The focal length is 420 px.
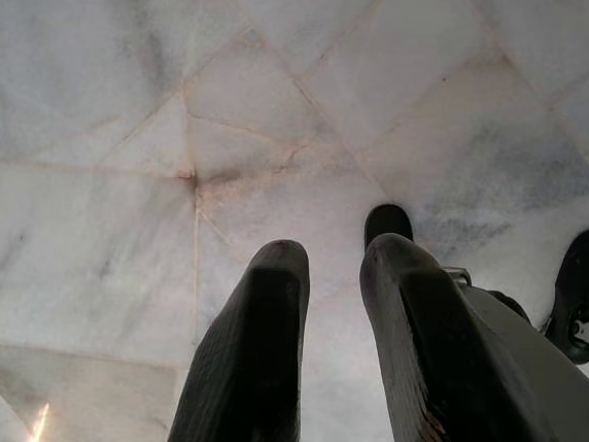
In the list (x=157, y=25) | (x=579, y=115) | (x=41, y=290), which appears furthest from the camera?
(x=41, y=290)

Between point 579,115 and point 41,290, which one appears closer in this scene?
point 579,115

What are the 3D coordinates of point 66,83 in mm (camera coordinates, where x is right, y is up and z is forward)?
(-372, 223, 695)

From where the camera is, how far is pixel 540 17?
58.4 centimetres

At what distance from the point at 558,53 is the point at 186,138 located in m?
0.561

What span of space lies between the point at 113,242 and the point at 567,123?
2.385 feet

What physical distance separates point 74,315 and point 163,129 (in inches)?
14.30

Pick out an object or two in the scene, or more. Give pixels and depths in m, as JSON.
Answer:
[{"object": "floor", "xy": [128, 134], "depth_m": 0.687}]

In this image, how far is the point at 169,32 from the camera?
2.164 ft

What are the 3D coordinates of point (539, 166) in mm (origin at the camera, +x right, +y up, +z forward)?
(356, 79, 602)

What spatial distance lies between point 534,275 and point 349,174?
31.6 centimetres

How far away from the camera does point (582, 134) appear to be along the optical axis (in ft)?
1.936

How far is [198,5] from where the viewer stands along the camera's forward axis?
0.649 metres

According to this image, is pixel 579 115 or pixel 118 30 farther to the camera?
pixel 118 30

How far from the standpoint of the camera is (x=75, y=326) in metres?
0.743

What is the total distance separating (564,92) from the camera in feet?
1.931

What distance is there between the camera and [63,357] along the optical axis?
0.756 meters

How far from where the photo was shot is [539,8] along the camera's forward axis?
0.584 m
